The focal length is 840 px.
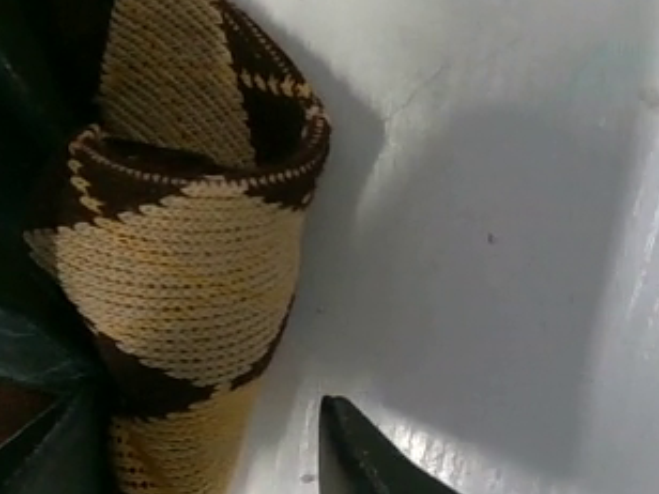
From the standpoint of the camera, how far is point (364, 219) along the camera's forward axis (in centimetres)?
15.4

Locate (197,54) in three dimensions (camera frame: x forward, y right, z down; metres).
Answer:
(0.148, -0.023, -0.034)

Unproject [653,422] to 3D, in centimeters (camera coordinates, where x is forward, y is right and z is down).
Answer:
(14.3, 5.4, 2.9)

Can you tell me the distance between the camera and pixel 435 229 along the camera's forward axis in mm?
150

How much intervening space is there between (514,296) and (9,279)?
83 mm

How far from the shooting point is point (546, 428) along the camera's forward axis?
0.15m

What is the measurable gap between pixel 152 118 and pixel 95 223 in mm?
36

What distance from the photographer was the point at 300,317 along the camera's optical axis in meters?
0.16

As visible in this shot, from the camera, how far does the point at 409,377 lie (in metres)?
0.16

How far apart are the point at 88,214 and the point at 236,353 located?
3.2cm

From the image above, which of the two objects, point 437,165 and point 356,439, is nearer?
point 356,439

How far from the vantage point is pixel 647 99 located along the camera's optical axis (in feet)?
0.44

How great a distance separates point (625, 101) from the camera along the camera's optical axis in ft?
0.44

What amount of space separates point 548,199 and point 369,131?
33 mm

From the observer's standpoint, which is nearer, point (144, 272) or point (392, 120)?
point (144, 272)

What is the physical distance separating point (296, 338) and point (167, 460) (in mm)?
37

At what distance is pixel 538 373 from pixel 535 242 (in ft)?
0.07

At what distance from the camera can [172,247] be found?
0.12m

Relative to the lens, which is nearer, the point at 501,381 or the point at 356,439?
the point at 356,439

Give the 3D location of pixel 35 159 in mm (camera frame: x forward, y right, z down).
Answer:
(144, -52, -15)

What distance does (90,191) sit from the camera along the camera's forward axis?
0.12 meters
